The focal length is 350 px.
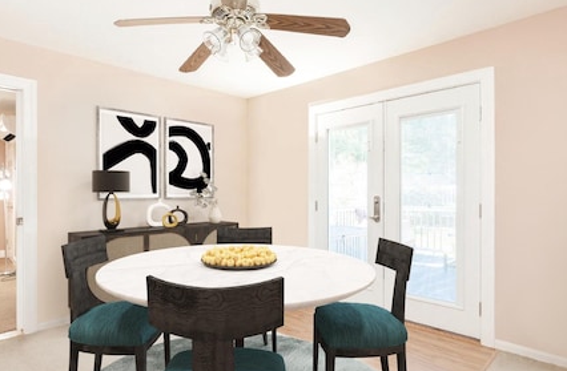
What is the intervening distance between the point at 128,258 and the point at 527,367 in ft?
9.21

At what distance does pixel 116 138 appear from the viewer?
3.47 m

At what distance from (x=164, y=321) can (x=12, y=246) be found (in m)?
6.46

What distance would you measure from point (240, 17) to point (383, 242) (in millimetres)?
1519

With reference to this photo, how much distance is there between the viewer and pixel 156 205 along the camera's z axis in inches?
143

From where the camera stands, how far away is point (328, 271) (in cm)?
174

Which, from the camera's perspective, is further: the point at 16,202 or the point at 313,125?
the point at 313,125

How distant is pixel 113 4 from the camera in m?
2.37

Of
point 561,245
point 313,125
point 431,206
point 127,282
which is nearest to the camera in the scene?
point 127,282

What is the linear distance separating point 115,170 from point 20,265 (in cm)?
114

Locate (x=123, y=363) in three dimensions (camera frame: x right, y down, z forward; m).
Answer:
(-1.13, 1.25, 2.33)

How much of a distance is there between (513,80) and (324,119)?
5.73 ft

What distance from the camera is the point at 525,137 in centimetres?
276

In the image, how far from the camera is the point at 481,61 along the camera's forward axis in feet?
9.72

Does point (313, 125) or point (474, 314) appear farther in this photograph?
point (313, 125)

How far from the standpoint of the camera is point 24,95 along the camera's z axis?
2908 millimetres

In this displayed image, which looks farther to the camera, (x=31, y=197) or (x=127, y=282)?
(x=31, y=197)

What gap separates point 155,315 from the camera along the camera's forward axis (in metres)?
1.09

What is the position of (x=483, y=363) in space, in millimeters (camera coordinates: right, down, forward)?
(1421, 1280, 2547)

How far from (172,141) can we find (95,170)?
3.18 feet

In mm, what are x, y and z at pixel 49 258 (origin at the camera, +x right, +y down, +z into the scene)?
(-2124, 667, 2996)

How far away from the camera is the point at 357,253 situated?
12.1ft

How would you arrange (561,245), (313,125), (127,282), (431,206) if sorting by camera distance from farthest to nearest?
1. (313,125)
2. (431,206)
3. (561,245)
4. (127,282)
